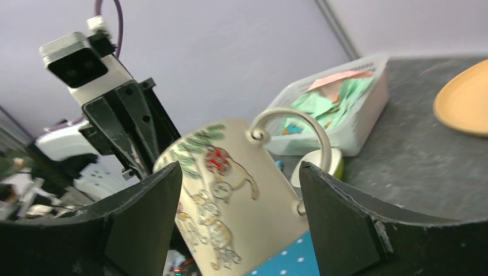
whats the distance to the beige mug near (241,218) from the gripper fingers
I need it in cm. 5.1
